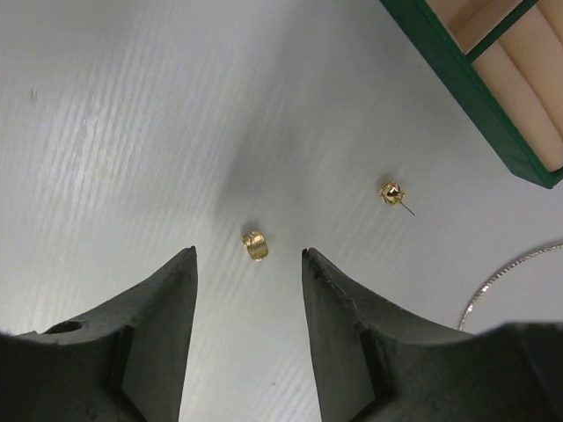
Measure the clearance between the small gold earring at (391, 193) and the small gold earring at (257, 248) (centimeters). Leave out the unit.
5.6
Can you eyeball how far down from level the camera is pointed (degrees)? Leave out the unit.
66
